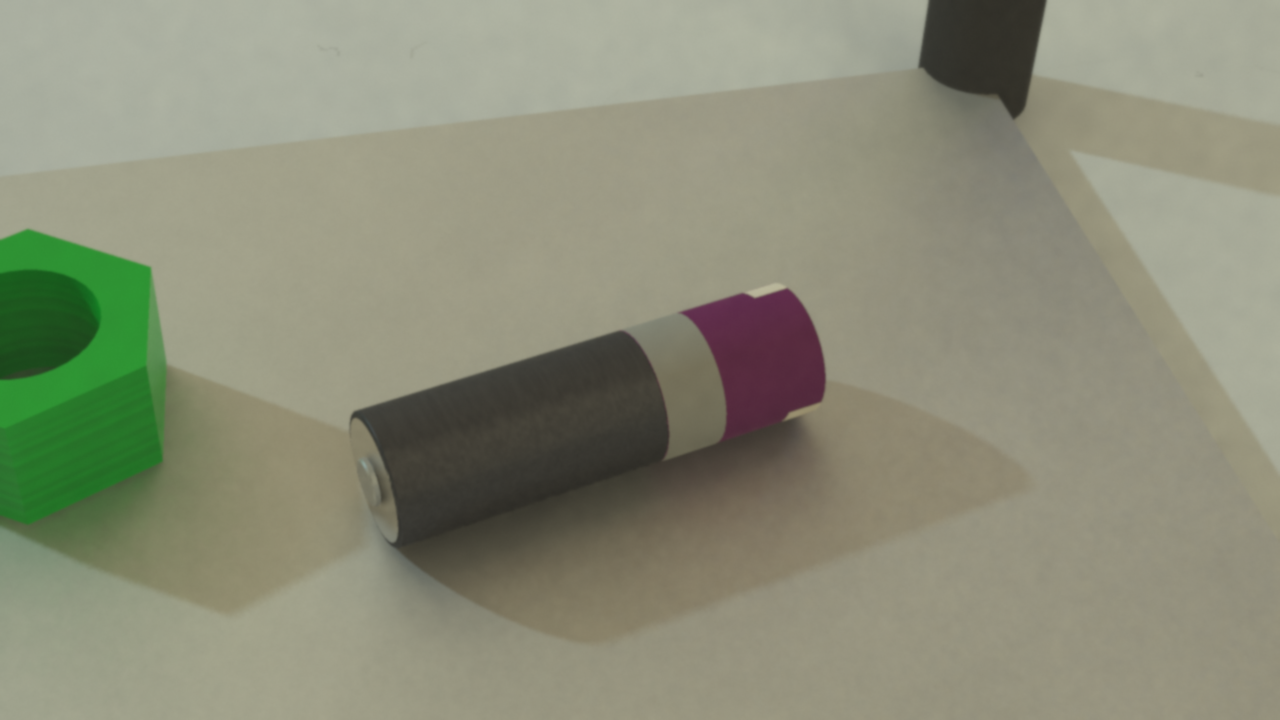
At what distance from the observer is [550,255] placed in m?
0.356

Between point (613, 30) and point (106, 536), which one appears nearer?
point (106, 536)

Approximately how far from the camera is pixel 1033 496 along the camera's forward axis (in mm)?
319

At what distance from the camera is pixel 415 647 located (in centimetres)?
29.3

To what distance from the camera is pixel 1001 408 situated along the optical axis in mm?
333

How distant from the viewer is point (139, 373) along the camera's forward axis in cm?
30.3

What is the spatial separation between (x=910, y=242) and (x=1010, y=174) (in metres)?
0.029

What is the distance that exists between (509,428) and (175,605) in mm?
54

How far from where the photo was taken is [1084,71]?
416mm

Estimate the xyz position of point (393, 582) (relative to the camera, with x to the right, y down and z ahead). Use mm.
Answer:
(-36, 32, 301)

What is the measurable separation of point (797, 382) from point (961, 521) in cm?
3.2

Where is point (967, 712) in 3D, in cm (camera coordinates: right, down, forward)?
(4.5, 4.9, 28.8)

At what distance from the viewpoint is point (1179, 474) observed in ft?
1.061

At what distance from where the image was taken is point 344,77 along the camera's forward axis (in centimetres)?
40.5

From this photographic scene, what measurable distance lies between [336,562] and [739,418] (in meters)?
0.064

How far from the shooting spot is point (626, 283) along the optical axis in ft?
1.153

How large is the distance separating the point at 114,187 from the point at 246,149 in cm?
2.5

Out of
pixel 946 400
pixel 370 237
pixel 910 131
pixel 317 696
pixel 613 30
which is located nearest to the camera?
pixel 317 696

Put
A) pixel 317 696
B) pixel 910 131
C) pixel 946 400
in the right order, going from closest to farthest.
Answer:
pixel 317 696 < pixel 946 400 < pixel 910 131

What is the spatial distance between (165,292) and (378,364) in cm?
4.0

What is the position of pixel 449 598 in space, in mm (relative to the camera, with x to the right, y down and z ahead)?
(-27, 34, 299)

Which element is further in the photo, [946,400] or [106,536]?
[946,400]

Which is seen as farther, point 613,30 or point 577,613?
point 613,30
